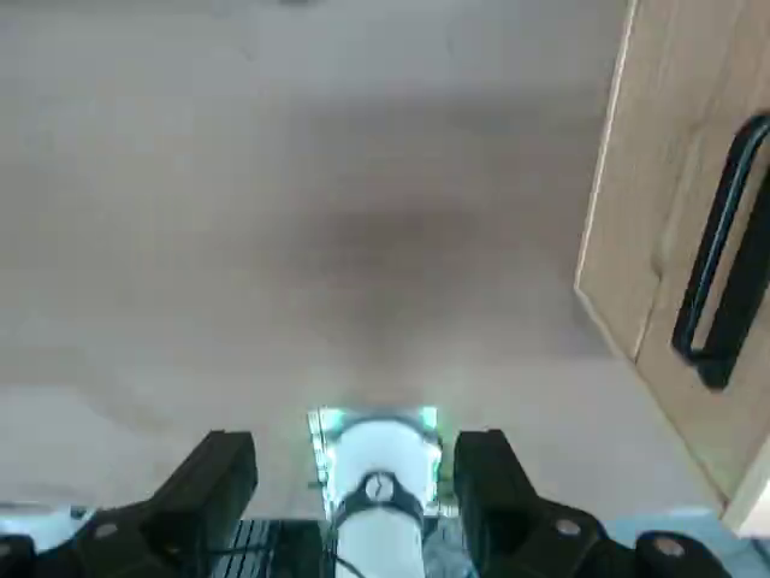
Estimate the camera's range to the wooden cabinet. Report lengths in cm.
Approximately 34.1 cm.
